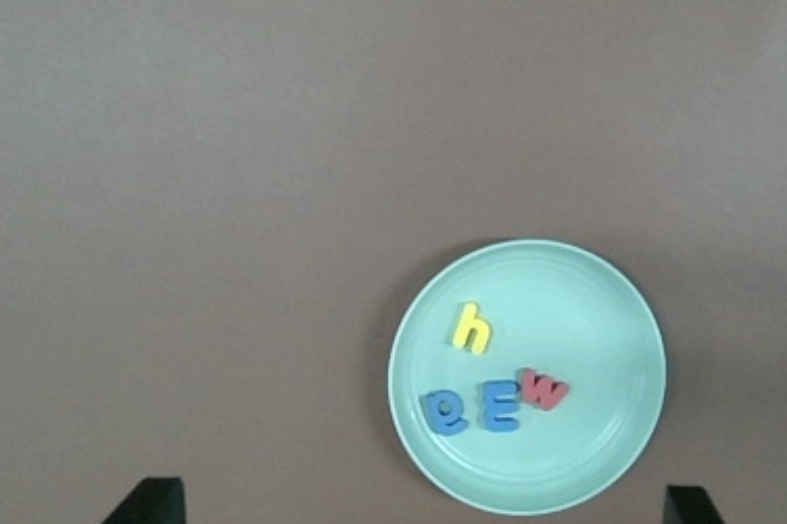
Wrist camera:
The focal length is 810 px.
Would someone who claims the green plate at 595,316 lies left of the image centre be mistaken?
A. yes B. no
A
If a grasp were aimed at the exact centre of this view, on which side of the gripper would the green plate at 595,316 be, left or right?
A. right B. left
A
